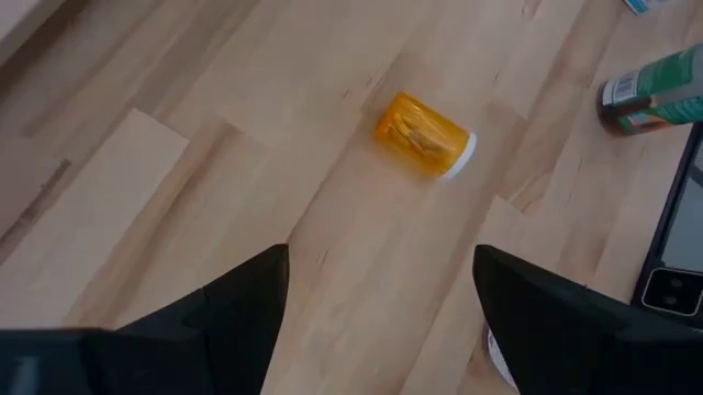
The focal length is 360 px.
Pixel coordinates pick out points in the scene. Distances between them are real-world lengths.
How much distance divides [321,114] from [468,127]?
0.13 m

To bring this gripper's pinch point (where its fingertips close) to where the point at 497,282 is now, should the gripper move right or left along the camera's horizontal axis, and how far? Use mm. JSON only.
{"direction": "right", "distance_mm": 27}

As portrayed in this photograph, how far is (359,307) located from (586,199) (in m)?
0.26

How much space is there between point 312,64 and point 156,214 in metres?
0.16

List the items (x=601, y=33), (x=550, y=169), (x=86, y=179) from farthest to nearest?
(x=601, y=33) → (x=550, y=169) → (x=86, y=179)

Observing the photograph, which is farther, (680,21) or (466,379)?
(680,21)

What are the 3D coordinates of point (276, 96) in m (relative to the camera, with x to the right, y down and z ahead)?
(-0.058, -0.078, 0.265)

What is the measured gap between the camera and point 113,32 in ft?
0.77

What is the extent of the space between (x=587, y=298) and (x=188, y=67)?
0.27 metres

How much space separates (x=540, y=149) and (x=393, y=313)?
21.0 centimetres

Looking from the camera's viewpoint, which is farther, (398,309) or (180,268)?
(398,309)

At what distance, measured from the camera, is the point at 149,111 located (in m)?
0.24

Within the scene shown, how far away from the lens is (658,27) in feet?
1.32

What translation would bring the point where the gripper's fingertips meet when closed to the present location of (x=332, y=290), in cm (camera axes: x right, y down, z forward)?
(-2.7, 4.9, 15.9)

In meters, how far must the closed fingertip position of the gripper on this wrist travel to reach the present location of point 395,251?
0.18

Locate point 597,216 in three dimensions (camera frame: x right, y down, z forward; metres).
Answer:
(0.245, 0.016, 0.356)

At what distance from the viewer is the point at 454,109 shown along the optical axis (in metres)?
0.31

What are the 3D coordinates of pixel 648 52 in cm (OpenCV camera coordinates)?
(33.0, -16.7, 39.5)

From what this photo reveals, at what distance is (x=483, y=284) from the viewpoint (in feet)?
0.33

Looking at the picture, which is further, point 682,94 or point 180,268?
point 682,94

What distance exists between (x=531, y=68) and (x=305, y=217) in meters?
0.26

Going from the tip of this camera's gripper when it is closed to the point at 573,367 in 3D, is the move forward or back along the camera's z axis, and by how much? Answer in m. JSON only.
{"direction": "back", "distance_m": 0.043}

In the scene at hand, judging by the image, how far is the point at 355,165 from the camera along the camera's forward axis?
0.28 meters

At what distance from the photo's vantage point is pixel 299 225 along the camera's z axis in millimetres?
265

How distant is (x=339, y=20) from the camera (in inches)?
11.18

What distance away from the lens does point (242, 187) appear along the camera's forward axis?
9.99 inches

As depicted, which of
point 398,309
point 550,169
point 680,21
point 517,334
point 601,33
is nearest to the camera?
point 517,334
